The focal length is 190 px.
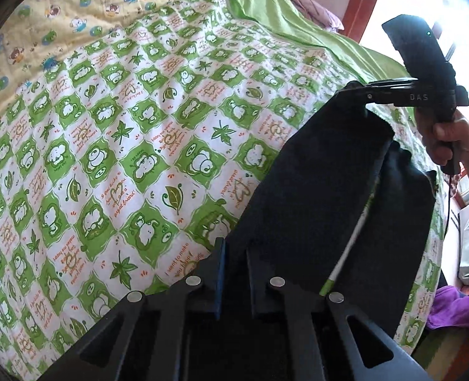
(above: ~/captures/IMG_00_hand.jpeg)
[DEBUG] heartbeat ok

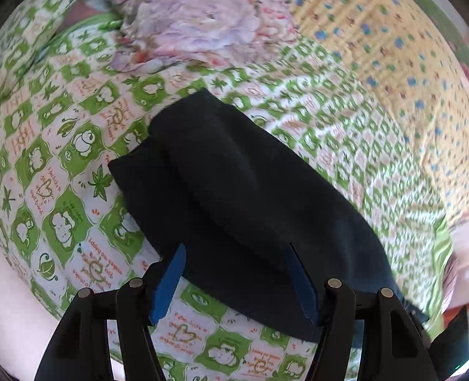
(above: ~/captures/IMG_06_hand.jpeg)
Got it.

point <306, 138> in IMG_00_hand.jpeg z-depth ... 18 cm
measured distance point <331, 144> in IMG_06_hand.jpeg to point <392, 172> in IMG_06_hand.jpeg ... 27 cm
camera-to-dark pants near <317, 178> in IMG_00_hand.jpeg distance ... 17 cm
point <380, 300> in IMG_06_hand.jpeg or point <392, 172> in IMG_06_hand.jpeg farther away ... point <392, 172> in IMG_06_hand.jpeg
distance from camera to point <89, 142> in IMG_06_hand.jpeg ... 13 cm
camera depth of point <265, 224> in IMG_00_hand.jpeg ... 15 cm
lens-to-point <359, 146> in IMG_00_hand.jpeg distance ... 18 cm
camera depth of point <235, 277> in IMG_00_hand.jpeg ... 12 cm
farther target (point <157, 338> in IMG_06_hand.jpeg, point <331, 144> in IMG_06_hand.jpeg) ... point <331, 144> in IMG_06_hand.jpeg
